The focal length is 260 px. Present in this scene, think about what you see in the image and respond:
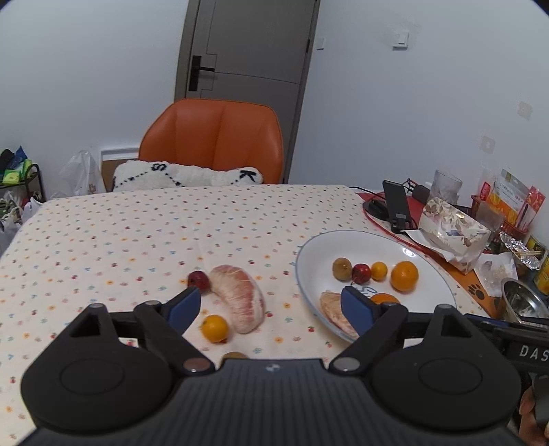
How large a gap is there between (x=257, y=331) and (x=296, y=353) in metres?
0.044

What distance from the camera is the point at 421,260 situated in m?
0.315

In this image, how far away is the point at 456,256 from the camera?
1.188 ft

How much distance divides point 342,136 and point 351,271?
4.017 feet

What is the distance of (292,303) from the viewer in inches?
10.72

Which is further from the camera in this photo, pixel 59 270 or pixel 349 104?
pixel 349 104

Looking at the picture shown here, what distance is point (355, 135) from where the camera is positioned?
123.8cm

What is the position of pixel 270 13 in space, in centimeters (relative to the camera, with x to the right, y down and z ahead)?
(-1.1, -142.7, 123.7)

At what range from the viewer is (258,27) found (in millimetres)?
1282

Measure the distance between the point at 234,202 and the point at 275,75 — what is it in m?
1.452

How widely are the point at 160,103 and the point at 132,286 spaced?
1502mm

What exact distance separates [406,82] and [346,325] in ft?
3.650

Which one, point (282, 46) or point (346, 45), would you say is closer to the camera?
point (346, 45)

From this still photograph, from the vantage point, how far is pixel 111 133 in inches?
51.83

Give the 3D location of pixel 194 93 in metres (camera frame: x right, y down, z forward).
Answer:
(-0.489, -0.853, 1.397)

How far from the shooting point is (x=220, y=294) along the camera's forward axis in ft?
0.846

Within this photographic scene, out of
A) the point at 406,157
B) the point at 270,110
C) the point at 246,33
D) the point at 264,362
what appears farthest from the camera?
the point at 246,33

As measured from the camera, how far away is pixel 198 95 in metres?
1.414

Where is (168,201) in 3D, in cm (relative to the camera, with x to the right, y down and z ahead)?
(-18.5, -4.9, 43.0)

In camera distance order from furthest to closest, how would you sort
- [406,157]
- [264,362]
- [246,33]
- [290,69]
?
[290,69], [246,33], [406,157], [264,362]

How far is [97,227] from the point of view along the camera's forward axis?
328 millimetres

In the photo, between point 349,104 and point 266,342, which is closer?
point 266,342

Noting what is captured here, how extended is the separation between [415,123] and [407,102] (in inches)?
4.17
